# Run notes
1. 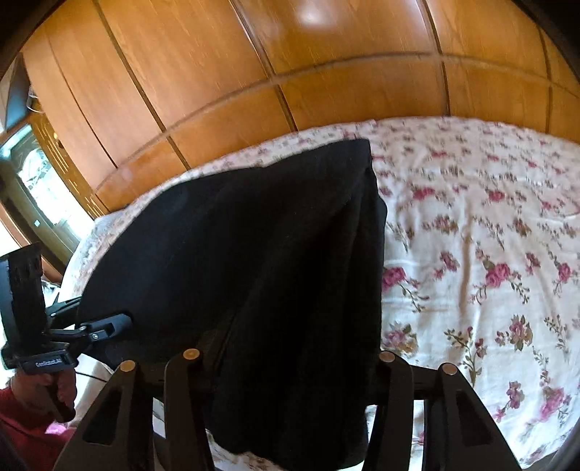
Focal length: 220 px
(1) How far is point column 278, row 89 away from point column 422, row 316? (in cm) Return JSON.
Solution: {"answer_cm": 51.7}
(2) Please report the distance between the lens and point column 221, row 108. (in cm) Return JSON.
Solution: {"answer_cm": 47.1}
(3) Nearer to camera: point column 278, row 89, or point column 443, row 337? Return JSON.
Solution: {"answer": "point column 443, row 337"}
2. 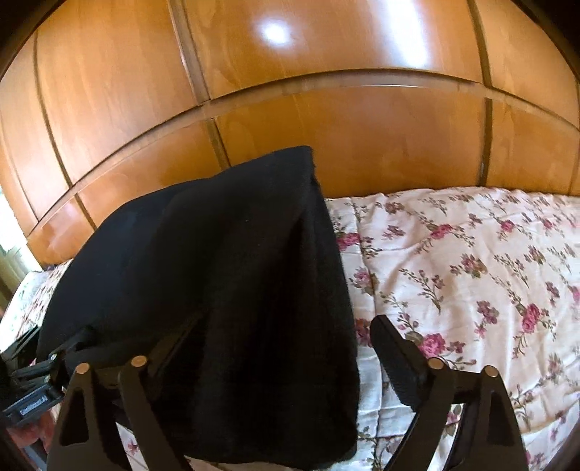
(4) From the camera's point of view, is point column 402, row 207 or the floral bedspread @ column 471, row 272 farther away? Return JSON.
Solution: {"answer": "point column 402, row 207"}
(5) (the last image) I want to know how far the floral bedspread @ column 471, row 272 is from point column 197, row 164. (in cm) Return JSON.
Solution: {"answer_cm": 32.3}
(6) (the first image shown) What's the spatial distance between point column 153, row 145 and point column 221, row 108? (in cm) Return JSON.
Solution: {"answer_cm": 29.9}
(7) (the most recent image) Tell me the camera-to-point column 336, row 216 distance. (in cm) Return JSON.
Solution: {"answer_cm": 23.6}
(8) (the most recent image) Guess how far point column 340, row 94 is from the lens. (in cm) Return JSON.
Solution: {"answer_cm": 19.0}
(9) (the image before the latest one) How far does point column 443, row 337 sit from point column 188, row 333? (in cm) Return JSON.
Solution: {"answer_cm": 17.9}
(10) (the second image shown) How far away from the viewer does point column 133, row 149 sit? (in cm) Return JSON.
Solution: {"answer_cm": 23.9}
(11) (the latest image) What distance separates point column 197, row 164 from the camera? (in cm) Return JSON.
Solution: {"answer_cm": 25.6}
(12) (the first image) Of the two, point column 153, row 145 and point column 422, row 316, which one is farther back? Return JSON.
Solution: {"answer": "point column 153, row 145"}
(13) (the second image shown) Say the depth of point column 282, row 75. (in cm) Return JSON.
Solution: {"answer_cm": 18.2}
